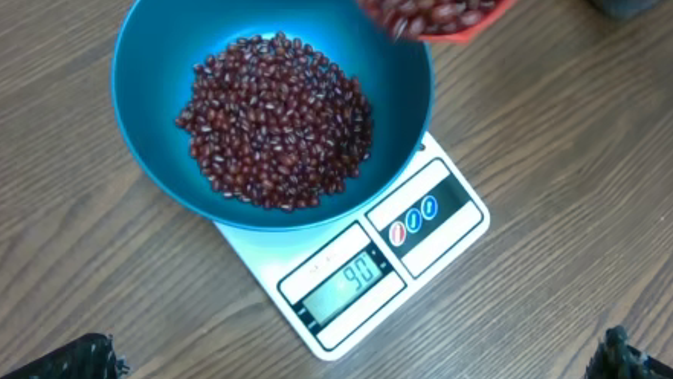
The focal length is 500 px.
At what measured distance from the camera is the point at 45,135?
1.142 feet

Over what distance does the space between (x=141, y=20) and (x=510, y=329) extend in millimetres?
302

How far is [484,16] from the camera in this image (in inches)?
6.55

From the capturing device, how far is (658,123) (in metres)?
0.39

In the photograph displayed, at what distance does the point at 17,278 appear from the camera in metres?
0.33

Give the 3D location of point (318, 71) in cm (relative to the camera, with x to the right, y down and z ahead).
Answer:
(-1.1, -7.7, 32.5)

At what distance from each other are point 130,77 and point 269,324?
0.17 metres

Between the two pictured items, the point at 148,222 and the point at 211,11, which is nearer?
the point at 211,11

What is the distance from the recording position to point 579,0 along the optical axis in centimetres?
40.5

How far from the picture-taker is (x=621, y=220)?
0.36 metres

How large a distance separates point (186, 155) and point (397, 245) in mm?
145

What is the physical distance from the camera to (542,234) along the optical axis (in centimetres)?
35.7

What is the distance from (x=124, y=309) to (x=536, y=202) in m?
0.30

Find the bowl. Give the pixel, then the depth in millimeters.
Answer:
(145, 49), 277 millimeters

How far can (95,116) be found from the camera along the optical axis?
1.160 ft

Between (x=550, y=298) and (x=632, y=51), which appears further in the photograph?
(x=632, y=51)

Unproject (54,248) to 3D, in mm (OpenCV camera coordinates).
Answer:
(-184, 38, 331)

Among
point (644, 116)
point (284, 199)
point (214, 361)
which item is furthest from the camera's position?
point (644, 116)
